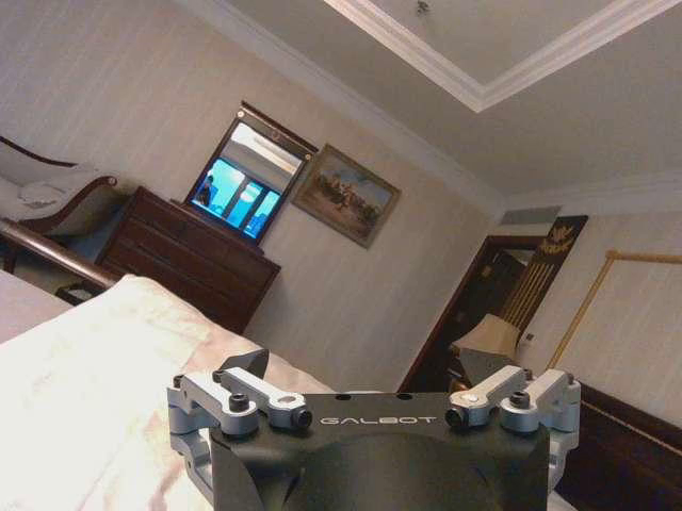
Which one is deeper in the image, pixel 314,323 or pixel 141,383?
pixel 314,323
From where this photo was taken, how far away is pixel 27,442? (Unit: feet) No need to be exact. Just the number.
2
Can you tell how far pixel 400,276 is from the camera? (Unit: feet) No need to be exact. Just the number.
13
How far is pixel 104,22 from where the picture was taken? (Unit: feet) No need to be exact. Just the number.
11
Can you tell how far pixel 364,176 is from the camera? (Unit: feet) No need to be exact. Just the number.
12
Pixel 411,234: less than 8.3 ft from camera? Yes or no?
No.
